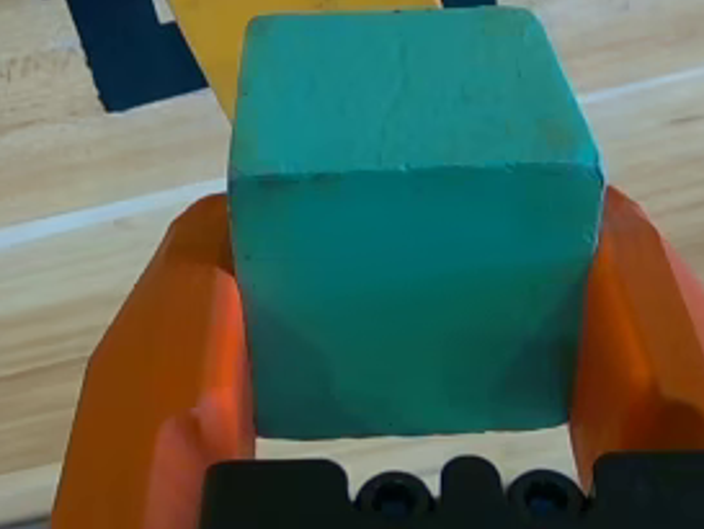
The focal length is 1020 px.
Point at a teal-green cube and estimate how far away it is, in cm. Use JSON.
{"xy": [419, 179], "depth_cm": 10.6}
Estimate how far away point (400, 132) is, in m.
0.111
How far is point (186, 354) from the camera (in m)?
0.103
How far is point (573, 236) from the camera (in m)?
0.110
